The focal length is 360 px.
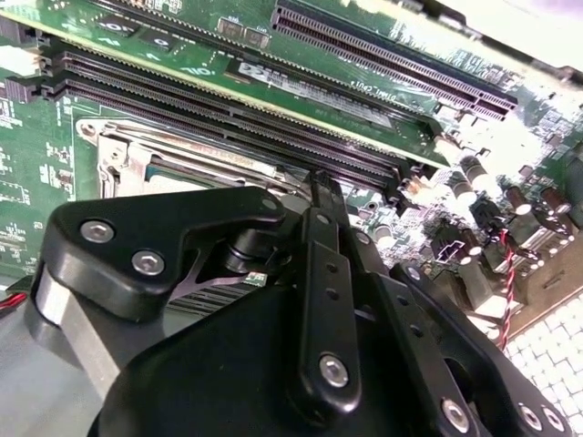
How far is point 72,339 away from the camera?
0.07 meters

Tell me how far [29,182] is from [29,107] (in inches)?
1.59

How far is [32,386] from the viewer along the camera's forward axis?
7.02 inches

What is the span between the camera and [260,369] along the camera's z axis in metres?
0.07

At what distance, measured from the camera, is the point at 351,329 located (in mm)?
75

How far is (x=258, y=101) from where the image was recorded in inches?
4.07

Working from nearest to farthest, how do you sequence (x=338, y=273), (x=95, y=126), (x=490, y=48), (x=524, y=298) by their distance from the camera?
(x=490, y=48), (x=338, y=273), (x=95, y=126), (x=524, y=298)

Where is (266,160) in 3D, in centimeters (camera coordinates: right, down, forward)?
(-1.0, -2.4, 15.3)

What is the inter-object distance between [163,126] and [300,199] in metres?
0.06

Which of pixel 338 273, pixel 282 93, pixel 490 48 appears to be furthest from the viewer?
pixel 282 93

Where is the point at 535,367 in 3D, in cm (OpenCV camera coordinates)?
(11.0, 6.8, 16.0)

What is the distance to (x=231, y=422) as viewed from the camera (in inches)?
2.17

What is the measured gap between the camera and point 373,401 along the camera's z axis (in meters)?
0.07

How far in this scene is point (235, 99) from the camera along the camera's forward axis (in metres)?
0.14

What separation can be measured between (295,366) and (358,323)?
3.0 cm

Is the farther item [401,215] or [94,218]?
[401,215]

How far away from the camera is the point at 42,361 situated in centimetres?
18.8

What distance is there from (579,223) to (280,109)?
0.473 ft

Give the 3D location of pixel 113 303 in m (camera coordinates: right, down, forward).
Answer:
(-0.035, 0.017, 0.070)

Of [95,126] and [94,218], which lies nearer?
[94,218]

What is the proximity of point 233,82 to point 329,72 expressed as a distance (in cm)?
4.1

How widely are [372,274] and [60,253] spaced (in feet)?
0.25
